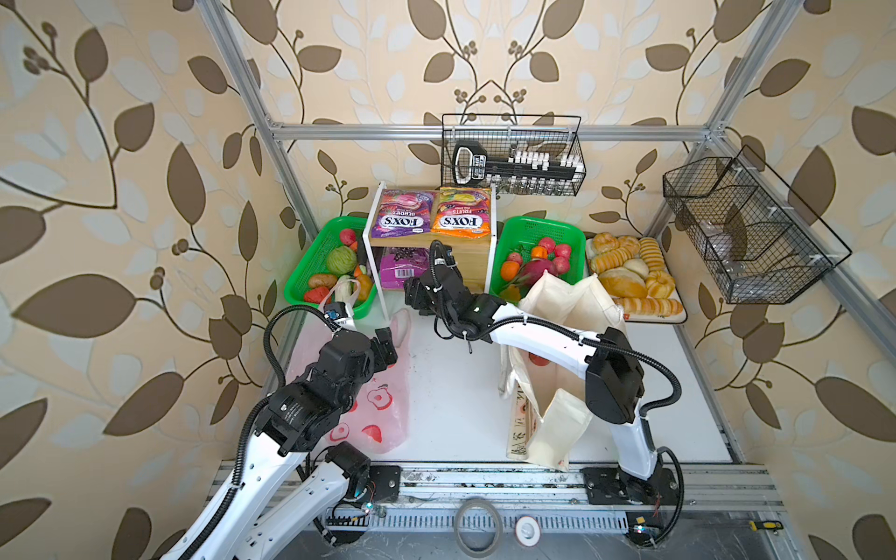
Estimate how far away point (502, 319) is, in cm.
58.1
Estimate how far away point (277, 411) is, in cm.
45.5
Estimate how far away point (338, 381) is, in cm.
49.1
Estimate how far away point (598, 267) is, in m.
1.11
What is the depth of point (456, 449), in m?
0.81
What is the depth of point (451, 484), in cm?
76.3
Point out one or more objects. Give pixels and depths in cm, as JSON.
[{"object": "large round bread loaf", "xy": [621, 281], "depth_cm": 104.4}, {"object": "green cabbage", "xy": [342, 260], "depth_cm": 105.8}, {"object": "orange tangerine", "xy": [510, 268], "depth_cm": 107.5}, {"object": "yellow black screwdriver", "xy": [754, 525], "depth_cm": 69.6}, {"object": "grey tape roll", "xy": [497, 537], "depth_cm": 65.9}]
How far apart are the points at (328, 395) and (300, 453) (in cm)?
7.7
